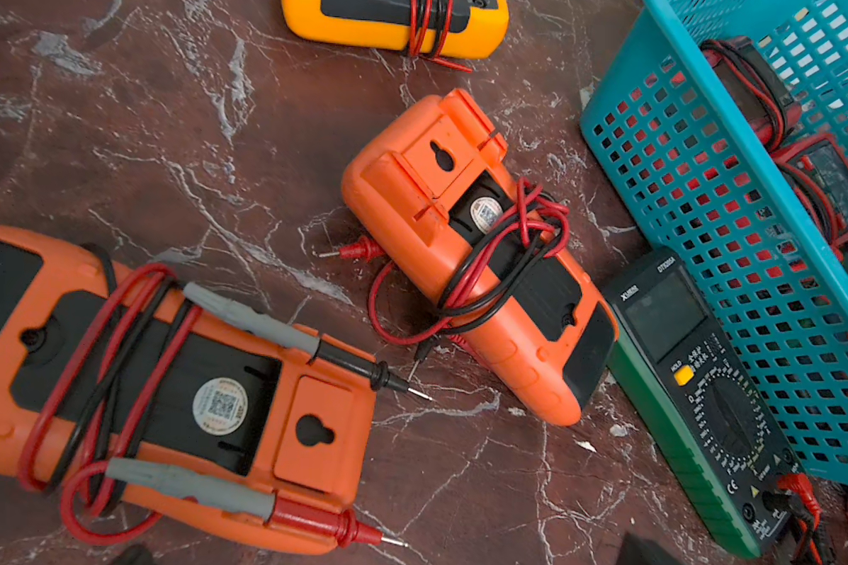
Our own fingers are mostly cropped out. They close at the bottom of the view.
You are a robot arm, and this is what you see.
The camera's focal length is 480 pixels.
**Question:** I'm aiming for the orange multimeter at column 431, row 189: left or right from here?
**Answer:** Right

**Question:** Along the approach axis only, how far from the fingertips to the face-up green meter at column 676, row 369?
**Answer:** Approx. 0.177 meters

**Question:** Up or down in the image to point at the orange multimeter at column 431, row 189?
**Answer:** Up

**Question:** How much reach is still needed along the approach axis to get level with the orange multimeter at column 431, row 189?
**Answer:** Approx. 0.160 meters

